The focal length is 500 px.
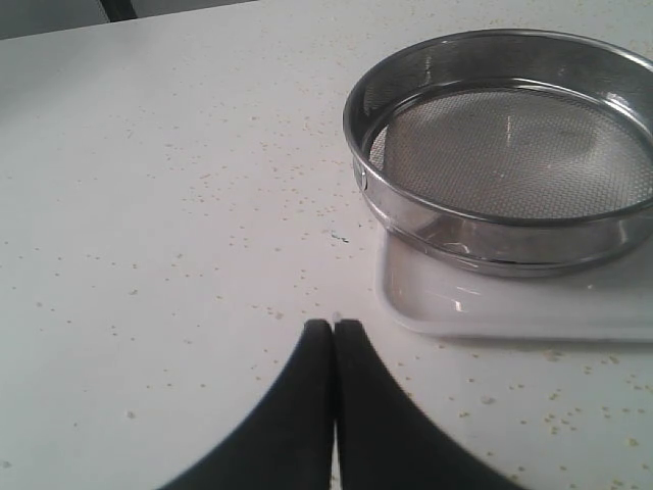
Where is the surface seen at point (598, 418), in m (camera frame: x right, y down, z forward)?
(0.121, 0.087, 0.225)

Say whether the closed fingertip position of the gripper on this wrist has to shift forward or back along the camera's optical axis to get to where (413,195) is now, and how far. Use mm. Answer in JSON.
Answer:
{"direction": "forward", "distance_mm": 142}

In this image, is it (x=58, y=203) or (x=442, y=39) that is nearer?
(x=442, y=39)

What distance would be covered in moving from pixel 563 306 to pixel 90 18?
3.119 feet

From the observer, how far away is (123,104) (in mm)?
509

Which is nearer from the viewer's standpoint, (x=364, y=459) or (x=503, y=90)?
(x=364, y=459)

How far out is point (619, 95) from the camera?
1.126 feet

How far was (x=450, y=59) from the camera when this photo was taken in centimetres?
38.2

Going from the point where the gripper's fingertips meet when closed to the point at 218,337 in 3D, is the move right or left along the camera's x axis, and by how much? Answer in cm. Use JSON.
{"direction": "left", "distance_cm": 6.2}

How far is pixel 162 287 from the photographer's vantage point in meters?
0.321

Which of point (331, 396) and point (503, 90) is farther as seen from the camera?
point (503, 90)

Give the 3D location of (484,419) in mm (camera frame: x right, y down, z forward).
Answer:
(73, 90, 232)

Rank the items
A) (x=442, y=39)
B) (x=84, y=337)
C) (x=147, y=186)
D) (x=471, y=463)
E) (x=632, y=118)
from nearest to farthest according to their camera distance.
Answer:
(x=471, y=463) < (x=84, y=337) < (x=632, y=118) < (x=442, y=39) < (x=147, y=186)

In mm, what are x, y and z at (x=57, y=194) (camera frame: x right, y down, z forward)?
(-219, -23, 414)

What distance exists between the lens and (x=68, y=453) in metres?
0.249

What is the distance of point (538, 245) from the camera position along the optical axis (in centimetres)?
25.2

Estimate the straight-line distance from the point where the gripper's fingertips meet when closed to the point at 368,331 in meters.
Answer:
0.158

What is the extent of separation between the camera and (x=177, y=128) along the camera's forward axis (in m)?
0.462

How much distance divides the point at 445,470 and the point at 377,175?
222 millimetres

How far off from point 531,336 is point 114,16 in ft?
3.134

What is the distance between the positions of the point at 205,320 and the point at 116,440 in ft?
0.246

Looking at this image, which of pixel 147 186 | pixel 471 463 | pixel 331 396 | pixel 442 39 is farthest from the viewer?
pixel 147 186

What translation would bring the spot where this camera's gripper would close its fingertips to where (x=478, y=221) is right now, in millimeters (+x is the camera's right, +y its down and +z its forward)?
(73, -33, 128)

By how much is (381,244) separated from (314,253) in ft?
0.142

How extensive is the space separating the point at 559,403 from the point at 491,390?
3.0cm

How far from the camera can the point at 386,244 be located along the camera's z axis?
30.8cm

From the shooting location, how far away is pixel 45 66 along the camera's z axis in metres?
0.608
